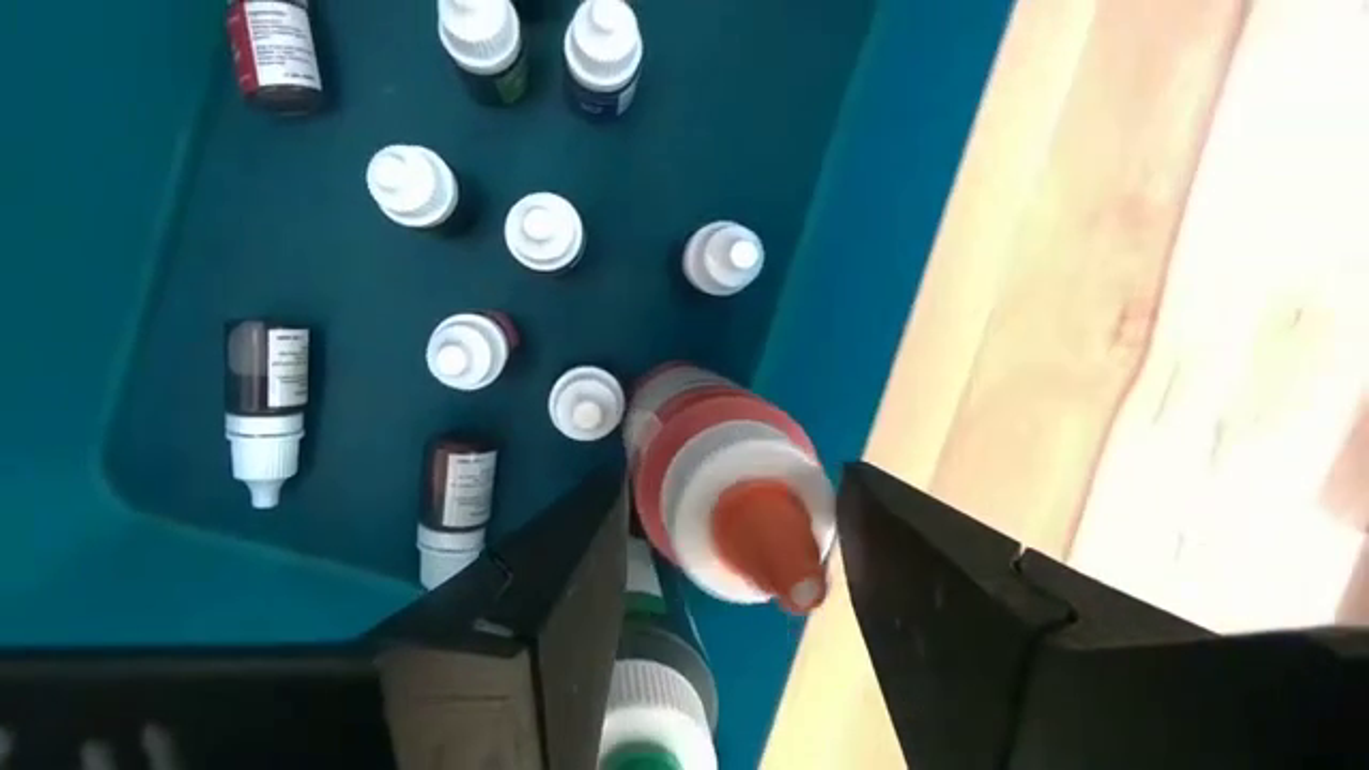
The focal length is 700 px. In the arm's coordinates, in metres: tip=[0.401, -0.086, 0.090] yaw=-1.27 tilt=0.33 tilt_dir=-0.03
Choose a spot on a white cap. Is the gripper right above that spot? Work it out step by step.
White cap: at (411, 180)
Spot straight below the gripper: (746, 501)
Offset right in the image ≈ -0.063 m
Offset up in the image ≈ 0.060 m
Image right, in the arm's axes = (cos(yaw), sin(yaw)) = (cos(-1.27), sin(-1.27)) = (0.296, -0.955)
Image up, in the arm's axes = (-sin(yaw), cos(yaw)) = (0.955, 0.296)
Move = offset right * image right + offset up * image up = -0.063 * (0.296, -0.955) + 0.060 * (0.955, 0.296) = (0.039, 0.078) m
Target = tip + move = (0.401, -0.086) + (0.039, 0.078) = (0.440, -0.008) m
Length of the move = sqrt(0.039^2 + 0.078^2) = 0.087 m
Lined up (within 0.02 m)? 0.087 >= 0.02, so no
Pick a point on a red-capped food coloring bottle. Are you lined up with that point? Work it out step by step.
Red-capped food coloring bottle: at (287, 67)
Spot straight below the gripper: (746, 501)
Offset right in the image ≈ -0.097 m
Offset up in the image ≈ 0.092 m
Image right, in the arm's axes = (cos(yaw), sin(yaw)) = (cos(-1.27), sin(-1.27)) = (0.296, -0.955)
Image up, in the arm's axes = (-sin(yaw), cos(yaw)) = (0.955, 0.296)
Move = offset right * image right + offset up * image up = -0.097 * (0.296, -0.955) + 0.092 * (0.955, 0.296) = (0.059, 0.120) m
Target = tip + move = (0.401, -0.086) + (0.059, 0.120) = (0.460, 0.034) m
Length of the move = sqrt(0.059^2 + 0.120^2) = 0.134 m
Lined up (within 0.02 m)? 0.134 >= 0.02, so no
